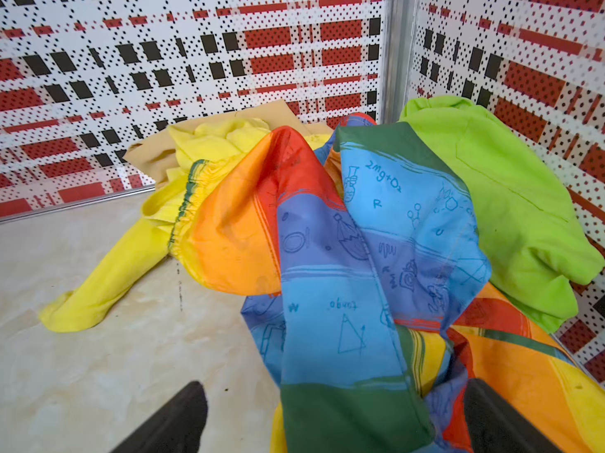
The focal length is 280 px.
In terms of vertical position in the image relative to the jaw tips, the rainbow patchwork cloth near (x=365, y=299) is further up.
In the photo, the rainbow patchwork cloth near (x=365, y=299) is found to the right of the gripper.
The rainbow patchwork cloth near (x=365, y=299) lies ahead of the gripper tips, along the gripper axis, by 59 mm.
